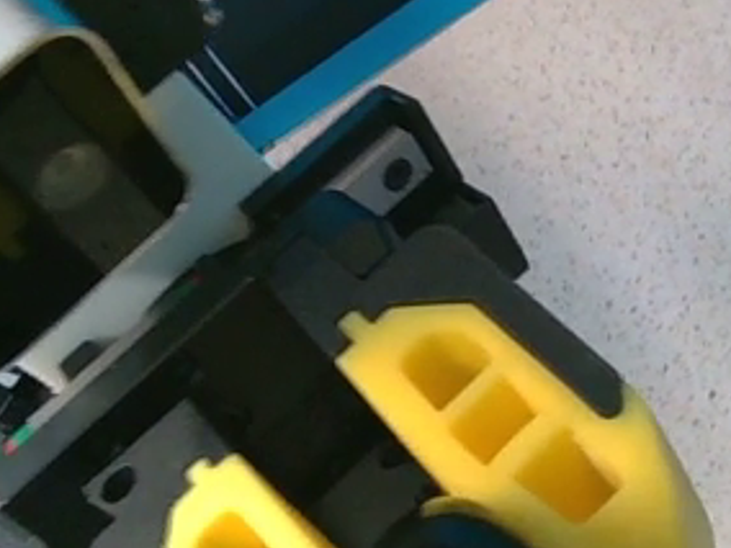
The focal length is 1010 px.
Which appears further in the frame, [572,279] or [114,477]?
[572,279]

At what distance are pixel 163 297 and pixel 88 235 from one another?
35 mm

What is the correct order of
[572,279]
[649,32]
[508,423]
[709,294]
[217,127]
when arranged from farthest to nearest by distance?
[649,32], [572,279], [709,294], [217,127], [508,423]

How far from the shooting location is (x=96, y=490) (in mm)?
146

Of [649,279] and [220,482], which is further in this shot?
[649,279]

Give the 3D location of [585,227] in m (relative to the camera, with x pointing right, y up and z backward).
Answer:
(0.125, 0.026, -0.571)

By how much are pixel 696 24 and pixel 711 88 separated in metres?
0.062

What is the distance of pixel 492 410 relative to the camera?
13.2cm

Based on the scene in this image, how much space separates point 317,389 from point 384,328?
0.102 feet

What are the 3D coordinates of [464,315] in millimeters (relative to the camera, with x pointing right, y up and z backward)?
(13, -6, -137)

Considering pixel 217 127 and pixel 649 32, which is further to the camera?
pixel 649 32

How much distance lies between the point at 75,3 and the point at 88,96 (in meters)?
0.014

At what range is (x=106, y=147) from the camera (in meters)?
0.121

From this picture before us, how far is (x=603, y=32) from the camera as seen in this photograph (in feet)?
2.178

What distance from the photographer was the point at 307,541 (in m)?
0.128

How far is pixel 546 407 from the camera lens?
12.8cm

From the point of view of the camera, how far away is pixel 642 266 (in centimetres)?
53.6

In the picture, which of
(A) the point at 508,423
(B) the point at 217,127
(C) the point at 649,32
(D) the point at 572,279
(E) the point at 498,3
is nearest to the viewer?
(A) the point at 508,423

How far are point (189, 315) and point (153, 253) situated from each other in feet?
0.040

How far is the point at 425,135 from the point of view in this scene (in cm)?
17.1

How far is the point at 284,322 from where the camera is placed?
0.522ft

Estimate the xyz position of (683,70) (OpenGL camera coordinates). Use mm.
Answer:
(192, 123, -607)
